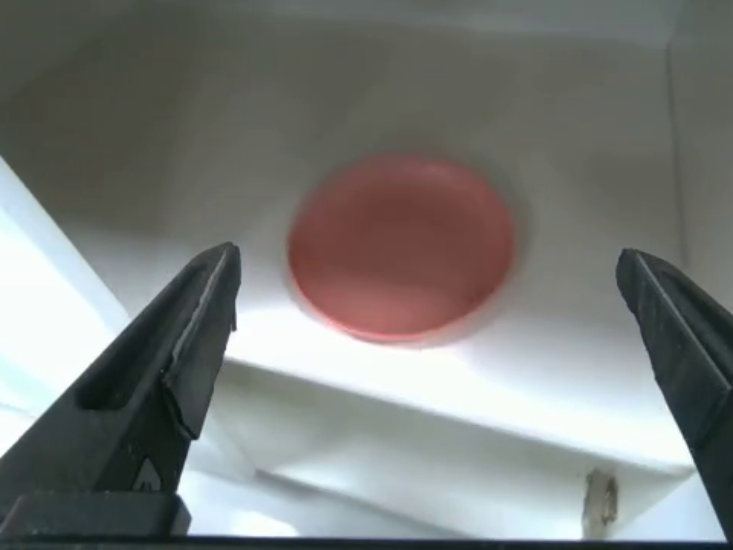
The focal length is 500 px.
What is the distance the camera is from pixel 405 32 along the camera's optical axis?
2.109ft

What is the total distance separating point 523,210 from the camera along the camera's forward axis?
43.9cm

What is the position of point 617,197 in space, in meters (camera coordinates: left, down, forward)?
(-0.226, -0.069, 0.438)

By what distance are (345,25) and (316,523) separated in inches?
24.12

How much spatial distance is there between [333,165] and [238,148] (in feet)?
0.366

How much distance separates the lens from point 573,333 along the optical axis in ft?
1.134

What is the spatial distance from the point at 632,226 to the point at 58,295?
1.435 feet

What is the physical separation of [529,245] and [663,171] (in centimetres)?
16.8

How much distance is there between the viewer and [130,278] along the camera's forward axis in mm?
431

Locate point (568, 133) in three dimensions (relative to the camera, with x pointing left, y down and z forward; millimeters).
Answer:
(-211, -147, 509)

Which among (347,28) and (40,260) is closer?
(40,260)

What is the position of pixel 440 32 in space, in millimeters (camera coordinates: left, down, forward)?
(-94, -307, 629)

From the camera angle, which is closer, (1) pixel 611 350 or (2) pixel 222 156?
(1) pixel 611 350

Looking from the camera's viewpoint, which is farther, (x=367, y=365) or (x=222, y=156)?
(x=222, y=156)

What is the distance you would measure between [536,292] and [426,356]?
0.333ft

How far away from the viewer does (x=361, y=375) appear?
1.128ft

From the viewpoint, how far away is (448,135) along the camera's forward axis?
52.8 centimetres

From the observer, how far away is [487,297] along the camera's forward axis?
373 millimetres

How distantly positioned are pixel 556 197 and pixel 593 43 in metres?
0.254

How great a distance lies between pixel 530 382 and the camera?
324 millimetres

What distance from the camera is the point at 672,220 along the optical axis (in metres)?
0.412
